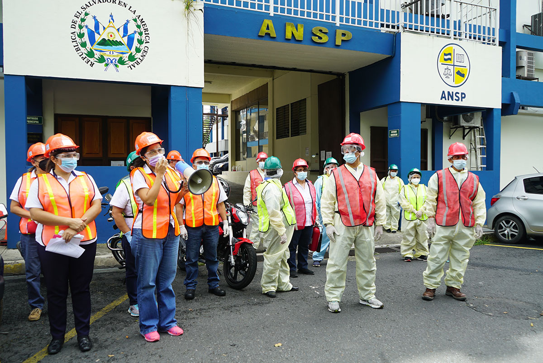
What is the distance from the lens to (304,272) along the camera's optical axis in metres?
6.77

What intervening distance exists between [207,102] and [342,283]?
18484 millimetres

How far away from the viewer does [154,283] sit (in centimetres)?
402

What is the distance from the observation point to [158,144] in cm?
394

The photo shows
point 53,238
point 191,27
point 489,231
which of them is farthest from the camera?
point 489,231

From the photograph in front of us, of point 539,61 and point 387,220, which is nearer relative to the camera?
point 387,220

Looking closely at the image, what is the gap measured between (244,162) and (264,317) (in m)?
16.7

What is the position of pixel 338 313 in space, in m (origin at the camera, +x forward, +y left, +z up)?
(4.84, -0.79, -1.57)

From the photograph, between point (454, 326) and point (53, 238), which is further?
point (454, 326)

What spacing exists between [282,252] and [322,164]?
28.3ft

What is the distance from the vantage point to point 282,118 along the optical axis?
55.7ft

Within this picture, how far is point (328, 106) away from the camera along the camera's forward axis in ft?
44.0

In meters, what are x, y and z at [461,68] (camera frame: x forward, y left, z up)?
(11.52, -5.39, 3.21)

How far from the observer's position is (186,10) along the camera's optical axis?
8.75 metres

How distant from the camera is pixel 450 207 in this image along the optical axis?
5402 mm

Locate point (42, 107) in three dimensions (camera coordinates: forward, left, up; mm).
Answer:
(10281, 5795, 1859)

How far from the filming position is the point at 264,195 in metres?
5.55

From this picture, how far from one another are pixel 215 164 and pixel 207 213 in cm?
1734

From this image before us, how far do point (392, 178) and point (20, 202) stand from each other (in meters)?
8.62

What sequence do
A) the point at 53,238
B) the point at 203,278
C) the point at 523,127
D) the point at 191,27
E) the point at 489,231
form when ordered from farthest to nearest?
the point at 523,127
the point at 489,231
the point at 191,27
the point at 203,278
the point at 53,238

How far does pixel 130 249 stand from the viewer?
4387 millimetres

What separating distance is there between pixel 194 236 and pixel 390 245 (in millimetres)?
5640

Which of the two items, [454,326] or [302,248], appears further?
[302,248]
